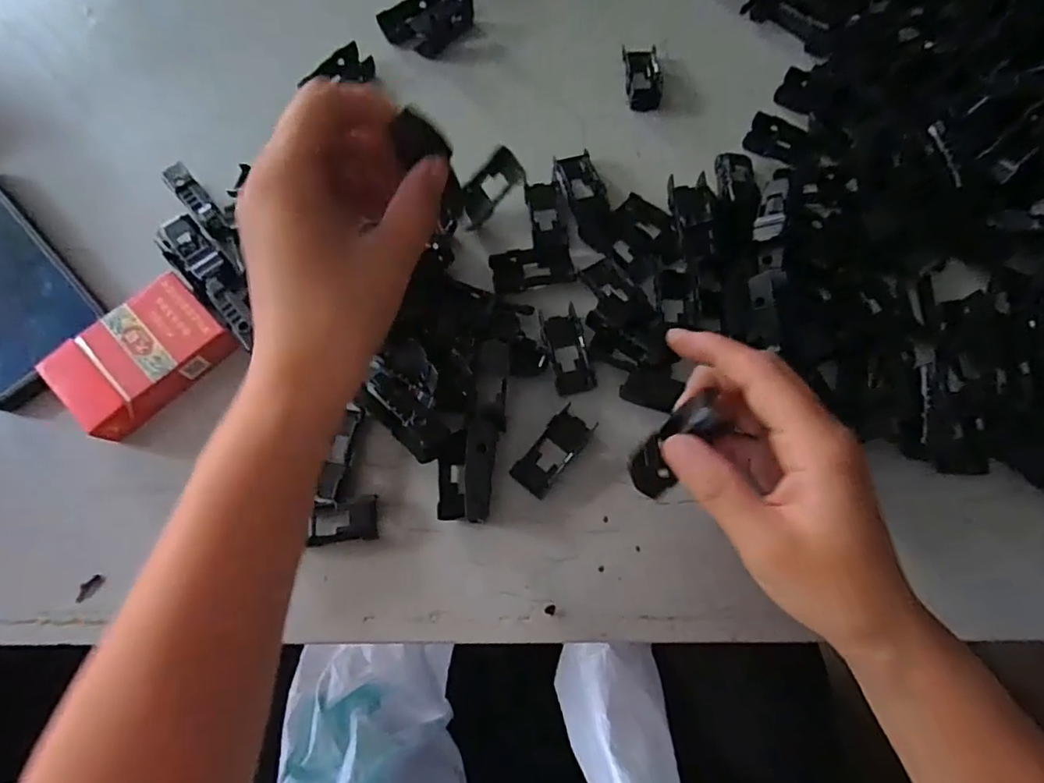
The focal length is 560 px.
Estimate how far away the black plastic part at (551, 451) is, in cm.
32.1
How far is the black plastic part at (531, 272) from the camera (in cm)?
35.7
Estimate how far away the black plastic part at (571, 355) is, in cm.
33.8
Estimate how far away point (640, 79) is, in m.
0.403
